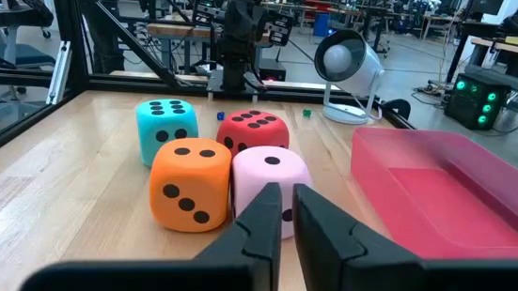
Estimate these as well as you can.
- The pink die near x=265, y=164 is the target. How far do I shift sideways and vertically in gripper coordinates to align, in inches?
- Left by 0.3 in, down by 3.0 in
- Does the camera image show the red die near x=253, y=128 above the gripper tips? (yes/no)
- Yes
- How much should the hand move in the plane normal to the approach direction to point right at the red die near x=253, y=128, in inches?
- Left by 0.8 in, down by 2.6 in
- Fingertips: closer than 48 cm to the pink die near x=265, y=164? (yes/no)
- Yes
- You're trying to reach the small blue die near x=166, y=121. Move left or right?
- Left
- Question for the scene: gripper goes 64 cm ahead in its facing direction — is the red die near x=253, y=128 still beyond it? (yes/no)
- No
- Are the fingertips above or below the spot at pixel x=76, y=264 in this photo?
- Above
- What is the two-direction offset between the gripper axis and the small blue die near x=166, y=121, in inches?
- Left by 5.4 in, down by 2.4 in
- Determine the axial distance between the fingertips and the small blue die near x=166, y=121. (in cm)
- 29.7 cm
